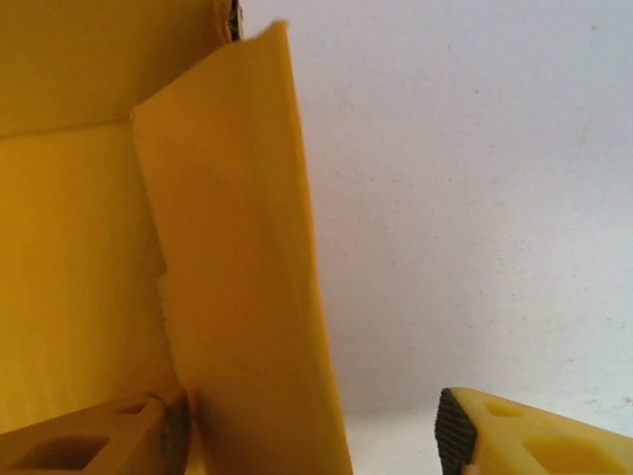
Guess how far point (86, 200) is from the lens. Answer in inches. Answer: About 4in.
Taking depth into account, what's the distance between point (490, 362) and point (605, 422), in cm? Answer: About 4cm.
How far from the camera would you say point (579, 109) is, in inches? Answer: About 5in.
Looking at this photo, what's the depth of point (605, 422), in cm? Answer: About 13cm.
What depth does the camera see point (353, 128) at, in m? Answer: About 0.11m.
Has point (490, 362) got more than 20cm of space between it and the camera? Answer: No.
